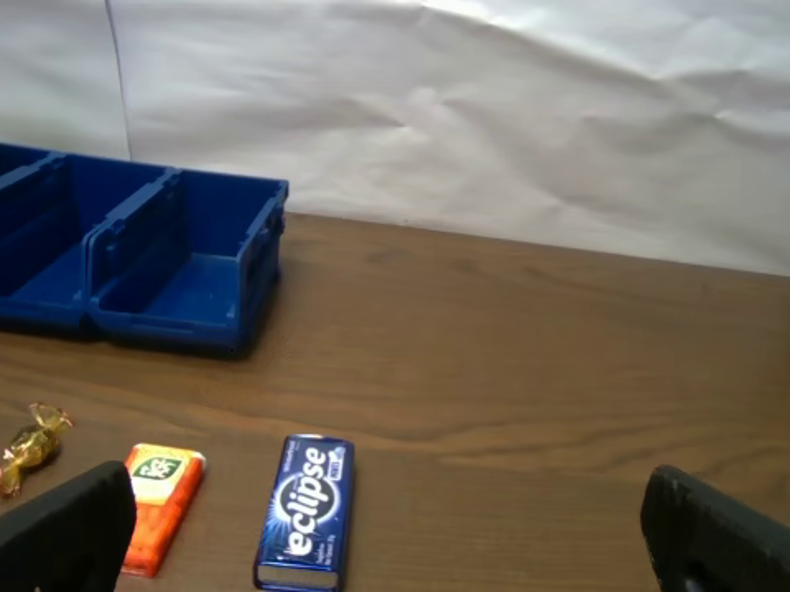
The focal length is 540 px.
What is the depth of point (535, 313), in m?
0.49
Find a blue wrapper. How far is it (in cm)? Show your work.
Pixel: (302, 550)
Opposite edges: (268, 510), (350, 519)
Span in the image = √((350 − 268)² + (519 − 510)²) = 82 px
Real span ≈ 3.8 cm
Depth = focal length × real span / span in the image = 540 × 3.8 / 82 = 25.0 cm
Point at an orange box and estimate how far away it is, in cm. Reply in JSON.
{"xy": [158, 487], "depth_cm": 9.2}
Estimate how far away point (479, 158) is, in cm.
56.6
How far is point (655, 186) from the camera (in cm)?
58.8
